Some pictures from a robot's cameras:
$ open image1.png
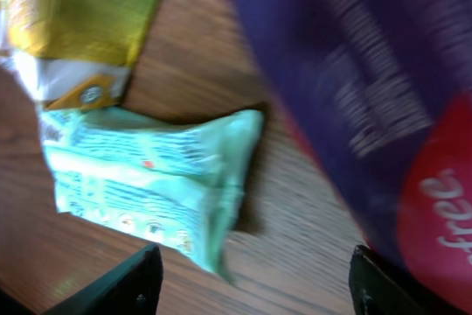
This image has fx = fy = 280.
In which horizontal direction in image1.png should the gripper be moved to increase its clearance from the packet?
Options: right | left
right
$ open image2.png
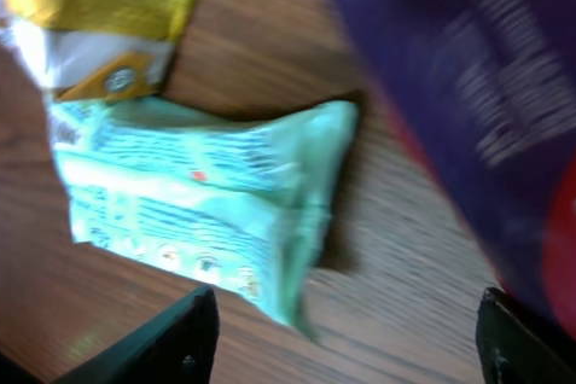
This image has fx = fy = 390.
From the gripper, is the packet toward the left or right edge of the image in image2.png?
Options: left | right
left
